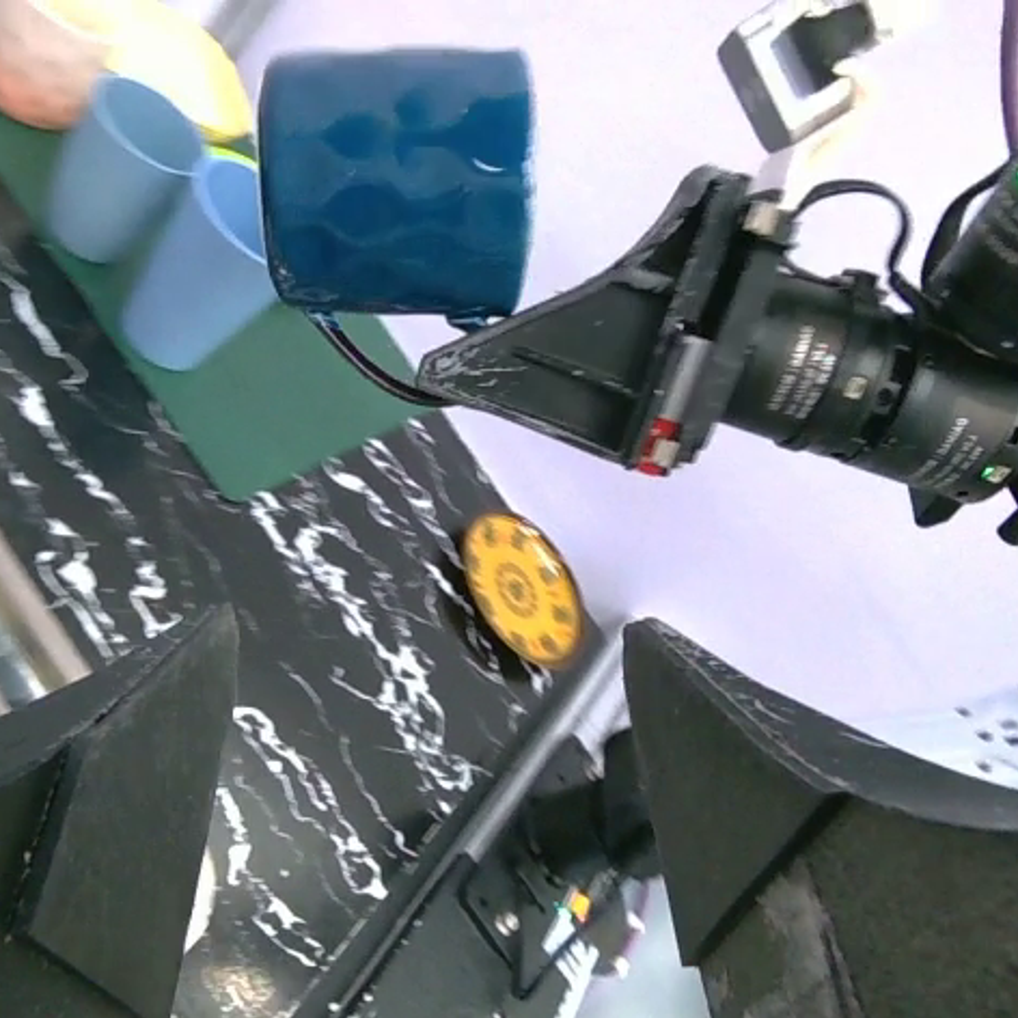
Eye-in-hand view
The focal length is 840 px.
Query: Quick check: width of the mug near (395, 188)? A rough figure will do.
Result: 0.08 m
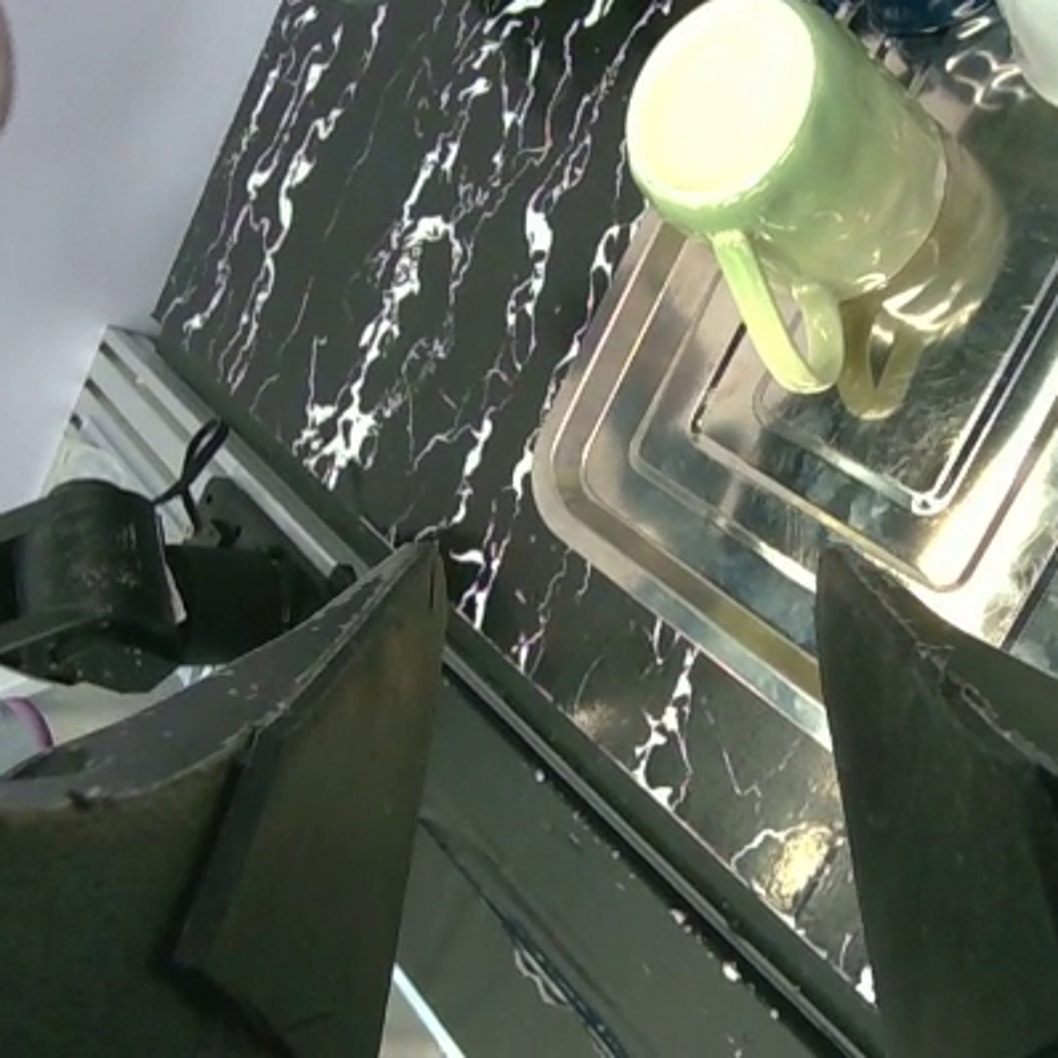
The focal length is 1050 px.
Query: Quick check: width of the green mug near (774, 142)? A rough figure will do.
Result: 0.08 m
